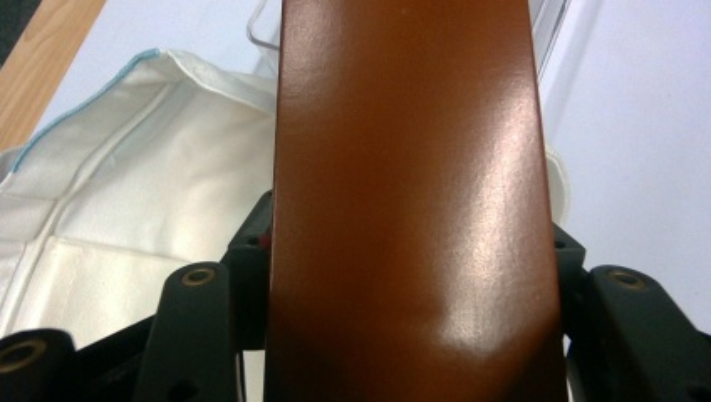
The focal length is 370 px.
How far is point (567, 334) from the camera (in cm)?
7.5
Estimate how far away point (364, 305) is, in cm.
7.1
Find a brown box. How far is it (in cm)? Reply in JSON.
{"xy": [409, 201], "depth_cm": 7.4}
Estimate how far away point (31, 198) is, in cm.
17.7
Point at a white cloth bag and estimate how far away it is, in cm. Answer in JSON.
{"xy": [124, 216], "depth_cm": 21.9}
